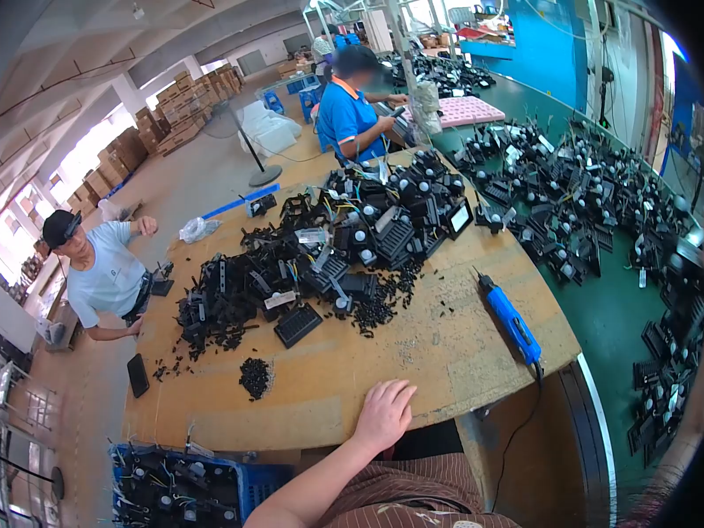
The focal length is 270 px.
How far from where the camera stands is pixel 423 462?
1.748ft

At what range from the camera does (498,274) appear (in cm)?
59.6

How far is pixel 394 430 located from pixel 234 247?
783mm

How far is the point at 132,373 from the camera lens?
61.0 cm

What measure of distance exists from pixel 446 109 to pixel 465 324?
1.274 meters

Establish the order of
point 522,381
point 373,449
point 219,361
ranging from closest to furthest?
point 373,449 < point 522,381 < point 219,361

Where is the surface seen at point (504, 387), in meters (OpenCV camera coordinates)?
(0.306, 0.238, 0.433)

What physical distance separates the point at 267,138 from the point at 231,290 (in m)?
3.152

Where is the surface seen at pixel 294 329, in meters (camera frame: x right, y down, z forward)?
(-0.133, 0.154, 0.616)

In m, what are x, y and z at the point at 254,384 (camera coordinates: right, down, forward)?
(-0.219, 0.279, 0.552)

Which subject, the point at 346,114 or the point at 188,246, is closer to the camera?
the point at 188,246

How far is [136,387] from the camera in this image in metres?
0.576

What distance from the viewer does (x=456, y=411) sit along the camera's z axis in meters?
0.435

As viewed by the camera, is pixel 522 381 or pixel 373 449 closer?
pixel 373 449

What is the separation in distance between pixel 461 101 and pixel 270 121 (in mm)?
2936

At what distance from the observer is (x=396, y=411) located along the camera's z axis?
1.383 ft

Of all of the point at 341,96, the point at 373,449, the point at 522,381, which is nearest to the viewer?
the point at 373,449

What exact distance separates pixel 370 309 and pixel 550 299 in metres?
0.452

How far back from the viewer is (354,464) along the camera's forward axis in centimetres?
35.5

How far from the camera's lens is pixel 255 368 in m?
0.580

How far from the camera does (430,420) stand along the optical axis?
0.437 meters

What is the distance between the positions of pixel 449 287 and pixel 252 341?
1.649ft

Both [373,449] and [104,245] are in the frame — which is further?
[104,245]
